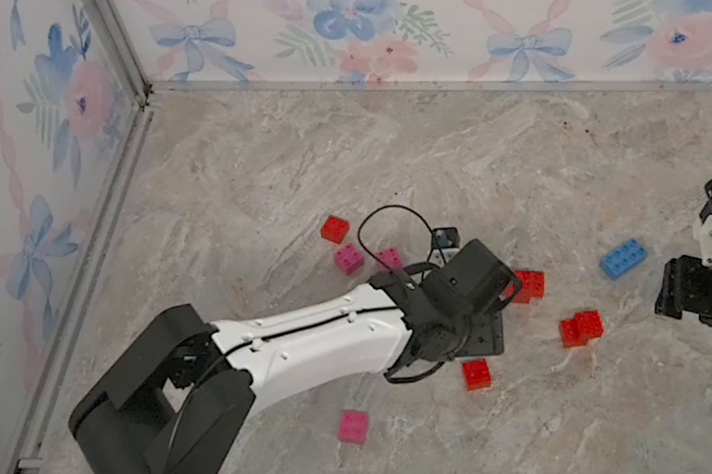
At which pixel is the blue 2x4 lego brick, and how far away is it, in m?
(623, 259), 0.993 m
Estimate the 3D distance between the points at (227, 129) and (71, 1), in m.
0.301
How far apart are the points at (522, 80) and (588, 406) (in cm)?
59.5
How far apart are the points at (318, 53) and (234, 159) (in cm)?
23.6
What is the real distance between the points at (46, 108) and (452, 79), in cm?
64.3
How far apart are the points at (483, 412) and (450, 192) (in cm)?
34.0
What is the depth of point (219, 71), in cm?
124.7
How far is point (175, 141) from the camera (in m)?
1.162
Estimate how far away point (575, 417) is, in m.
0.877
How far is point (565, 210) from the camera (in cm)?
107.3
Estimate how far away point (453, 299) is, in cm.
67.8
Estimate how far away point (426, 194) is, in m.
1.089
